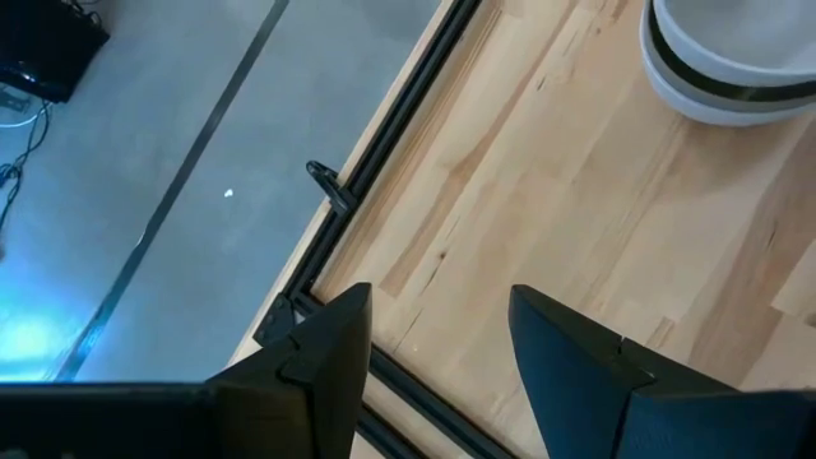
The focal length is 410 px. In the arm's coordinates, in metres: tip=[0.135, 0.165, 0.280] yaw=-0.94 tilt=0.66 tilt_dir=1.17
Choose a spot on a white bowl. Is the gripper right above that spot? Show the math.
White bowl: pixel (743, 40)
Spot straight below the gripper: (541, 313)
Offset right in the picture ≈ 0.171 m
Offset up in the picture ≈ 0.211 m
Picture right, in the arm's axes = (cos(yaw), sin(yaw)) = (cos(-0.94), sin(-0.94)) = (0.590, -0.808)
Picture up, in the arm's axes = (-sin(yaw), cos(yaw)) = (0.808, 0.590)
Move = offset right · picture right + offset up · picture up = 0.171 · (0.590, -0.808) + 0.211 · (0.808, 0.590) = (0.271, -0.014) m
New position = tip + move = (0.135, 0.165) + (0.271, -0.014) = (0.406, 0.151) m
Distance to move = √(0.271² + (-0.014)²) = 0.271 m
Lined up (within 0.02 m)? 0.271 ≥ 0.02, so no
